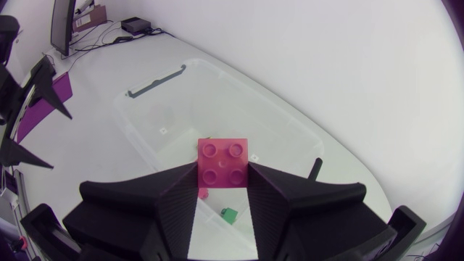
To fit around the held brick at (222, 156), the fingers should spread 2.9 cm.
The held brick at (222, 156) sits 9.7 cm from the camera.
